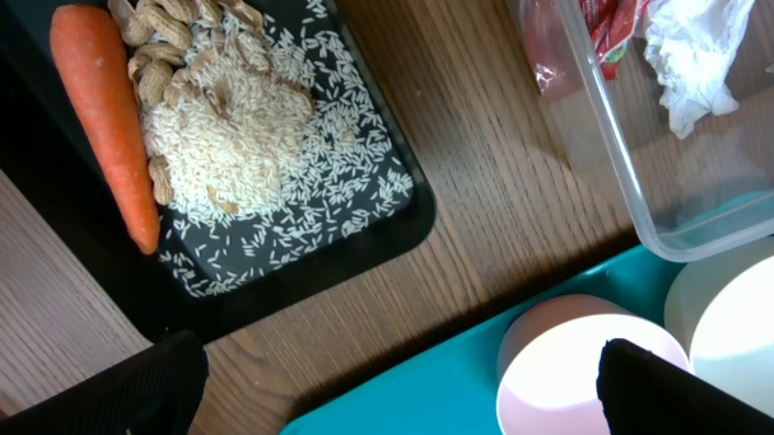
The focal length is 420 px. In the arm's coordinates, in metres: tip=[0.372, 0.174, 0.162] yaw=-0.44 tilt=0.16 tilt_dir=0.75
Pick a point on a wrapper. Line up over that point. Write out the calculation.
Wrapper: pixel (606, 15)
Going straight down, the gripper lands at: (386, 182)
Gap right in the picture ≈ 0.111 m
Gap up in the picture ≈ 0.092 m
Picture right, in the arm's axes = (cos(yaw), sin(yaw)) = (cos(-0.44), sin(-0.44)) = (0.905, -0.426)
Picture up, in the arm's axes = (-sin(yaw), cos(yaw)) = (0.426, 0.905)
Move = gap right × picture right + gap up × picture up = 0.111 × (0.905, -0.426) + 0.092 × (0.426, 0.905) = (0.140, 0.036) m
New position = tip + move = (0.372, 0.174) + (0.140, 0.036) = (0.512, 0.210) m
Length of the move = √(0.140² + 0.036²) = 0.145 m
Already lined up (within 0.02 m)? 0.145 ≥ 0.02, so no
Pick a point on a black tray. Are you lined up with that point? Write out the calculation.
Black tray: pixel (391, 220)
Going straight down, the gripper lands at: (386, 182)
Gap right in the picture ≈ 0.003 m
Gap up in the picture ≈ -0.024 m
Picture right, in the arm's axes = (cos(yaw), sin(yaw)) = (cos(-0.44), sin(-0.44)) = (0.905, -0.426)
Picture up, in the arm's axes = (-sin(yaw), cos(yaw)) = (0.426, 0.905)
Move = gap right × picture right + gap up × picture up = 0.003 × (0.905, -0.426) + (-0.024) × (0.426, 0.905) = (-0.008, -0.023) m
New position = tip + move = (0.372, 0.174) + (-0.008, -0.023) = (0.364, 0.151) m
Length of the move = √((-0.008)² + (-0.023)²) = 0.024 m
Lined up (within 0.02 m)? 0.024 ≥ 0.02, so no
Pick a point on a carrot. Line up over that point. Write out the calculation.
Carrot: pixel (108, 118)
Going straight down, the gripper lands at: (386, 182)
Gap right in the picture ≈ -0.143 m
Gap up in the picture ≈ 0.040 m
Picture right, in the arm's axes = (cos(yaw), sin(yaw)) = (cos(-0.44), sin(-0.44)) = (0.905, -0.426)
Picture up, in the arm's axes = (-sin(yaw), cos(yaw)) = (0.426, 0.905)
Move = gap right × picture right + gap up × picture up = -0.143 × (0.905, -0.426) + 0.040 × (0.426, 0.905) = (-0.112, 0.097) m
New position = tip + move = (0.372, 0.174) + (-0.112, 0.097) = (0.260, 0.271) m
Length of the move = √((-0.112)² + 0.097²) = 0.148 m
Already lined up (within 0.02 m)? 0.148 ≥ 0.02, so no
